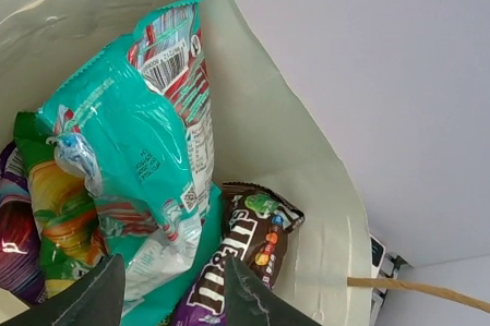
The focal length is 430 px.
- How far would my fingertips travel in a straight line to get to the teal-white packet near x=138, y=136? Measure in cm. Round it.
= 7
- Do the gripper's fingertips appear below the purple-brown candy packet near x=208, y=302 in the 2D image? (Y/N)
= N
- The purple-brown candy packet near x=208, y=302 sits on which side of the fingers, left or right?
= right
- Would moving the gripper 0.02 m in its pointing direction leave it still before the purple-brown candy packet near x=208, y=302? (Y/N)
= Y
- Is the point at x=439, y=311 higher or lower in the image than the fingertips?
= lower
